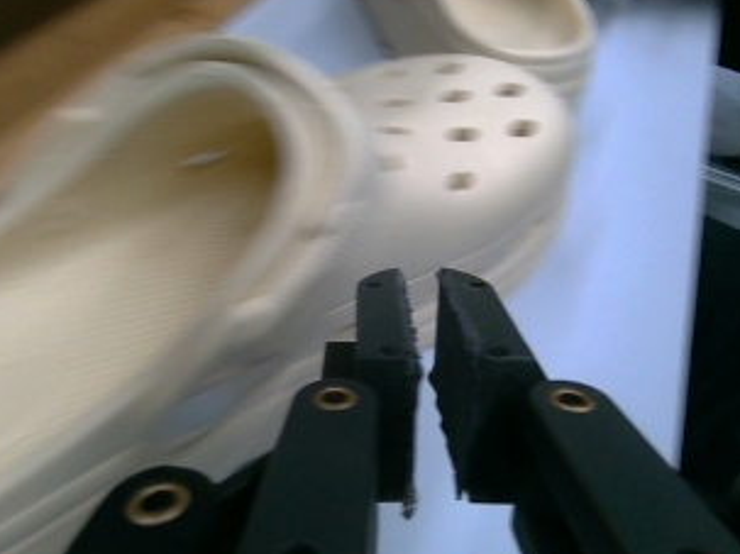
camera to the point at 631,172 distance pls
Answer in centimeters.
26.2
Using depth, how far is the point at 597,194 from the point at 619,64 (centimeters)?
11.9
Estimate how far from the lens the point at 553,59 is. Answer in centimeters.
22.5
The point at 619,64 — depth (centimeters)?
31.7
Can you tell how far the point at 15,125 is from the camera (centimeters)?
24.2
